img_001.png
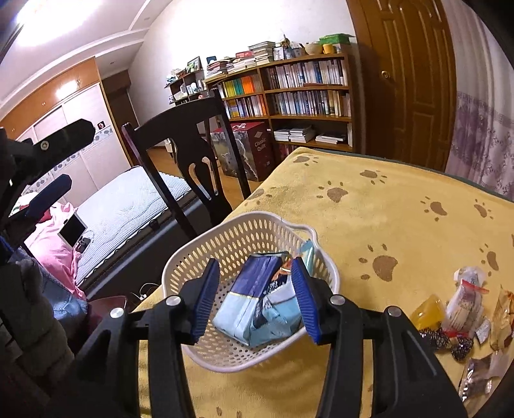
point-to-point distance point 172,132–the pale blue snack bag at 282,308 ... 669 mm
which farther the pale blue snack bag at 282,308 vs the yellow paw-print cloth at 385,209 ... the yellow paw-print cloth
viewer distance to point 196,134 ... 685 mm
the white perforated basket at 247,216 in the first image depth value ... 259 mm
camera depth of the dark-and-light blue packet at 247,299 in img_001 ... 208 mm
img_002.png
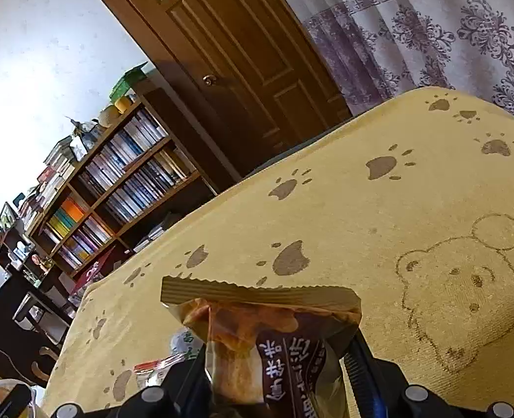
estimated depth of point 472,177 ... 212 mm
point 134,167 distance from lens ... 1663 mm
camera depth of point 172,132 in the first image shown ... 618 mm
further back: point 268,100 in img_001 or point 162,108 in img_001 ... point 162,108 in img_001
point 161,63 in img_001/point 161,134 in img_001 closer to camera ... point 161,134 in img_001
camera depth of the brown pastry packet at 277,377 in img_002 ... 77 mm
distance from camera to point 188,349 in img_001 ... 136 mm
